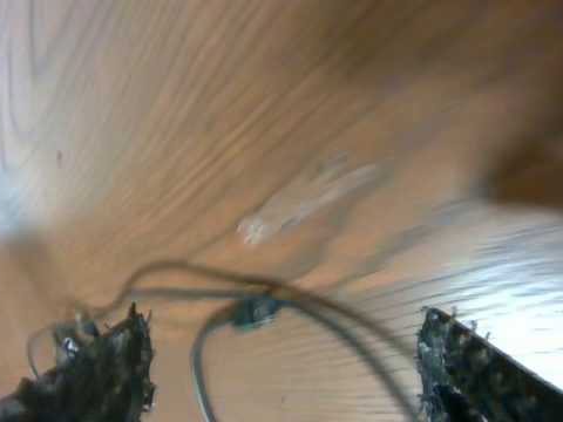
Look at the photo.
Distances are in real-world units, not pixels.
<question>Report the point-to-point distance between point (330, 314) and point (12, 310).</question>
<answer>roughly 715 mm</answer>
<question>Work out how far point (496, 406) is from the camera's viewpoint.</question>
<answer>Somewhere near 60 mm.</answer>
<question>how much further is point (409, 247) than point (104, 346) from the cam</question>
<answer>That's about 59 mm.</answer>
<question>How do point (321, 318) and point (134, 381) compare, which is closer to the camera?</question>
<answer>Pretty sure it's point (134, 381).</answer>
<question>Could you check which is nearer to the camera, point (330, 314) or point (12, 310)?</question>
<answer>Point (330, 314), it seems.</answer>
